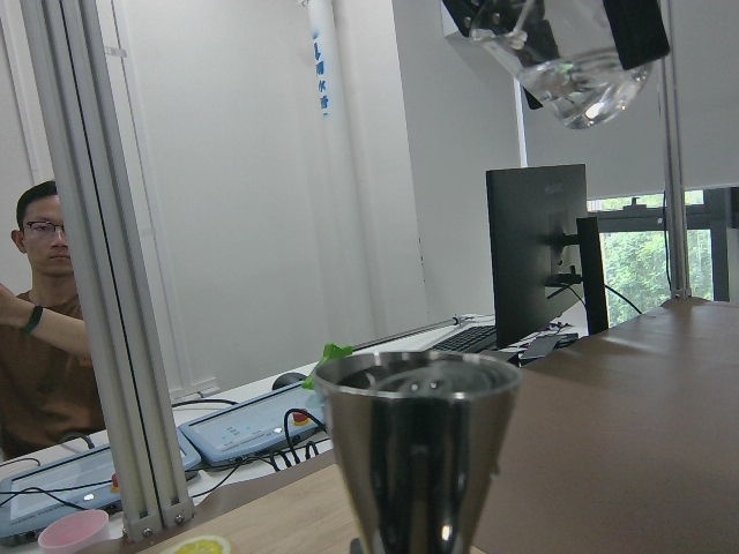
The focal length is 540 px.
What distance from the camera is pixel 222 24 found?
2.58 meters

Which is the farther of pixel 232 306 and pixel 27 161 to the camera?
pixel 232 306

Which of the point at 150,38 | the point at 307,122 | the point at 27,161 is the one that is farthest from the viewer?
the point at 307,122

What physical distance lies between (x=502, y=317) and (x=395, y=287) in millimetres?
1661

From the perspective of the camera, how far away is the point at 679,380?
0.79 meters

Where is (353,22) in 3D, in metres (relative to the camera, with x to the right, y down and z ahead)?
(-0.076, -1.209, 2.517)

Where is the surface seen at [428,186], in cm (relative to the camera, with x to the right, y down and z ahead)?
(27.2, -43.4, 248.2)

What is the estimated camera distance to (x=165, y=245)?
8.091ft

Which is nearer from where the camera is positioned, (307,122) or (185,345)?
(185,345)

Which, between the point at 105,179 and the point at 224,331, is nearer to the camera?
the point at 105,179

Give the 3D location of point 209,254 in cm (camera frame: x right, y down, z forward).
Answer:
(-77.3, -12.3, 258.6)

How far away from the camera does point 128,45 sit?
2.35 meters

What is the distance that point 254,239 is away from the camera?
8.920 ft

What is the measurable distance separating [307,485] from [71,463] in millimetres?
587

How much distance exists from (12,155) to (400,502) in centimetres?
250.0

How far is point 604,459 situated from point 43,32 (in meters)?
0.71

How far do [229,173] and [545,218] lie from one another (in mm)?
1906

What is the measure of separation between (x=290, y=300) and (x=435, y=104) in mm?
1229

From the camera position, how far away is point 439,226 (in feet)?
8.28

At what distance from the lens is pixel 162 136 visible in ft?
8.03

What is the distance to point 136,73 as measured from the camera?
2373mm

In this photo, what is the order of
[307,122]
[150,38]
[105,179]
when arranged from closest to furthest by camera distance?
[105,179]
[150,38]
[307,122]

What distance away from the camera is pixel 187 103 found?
250.6 centimetres
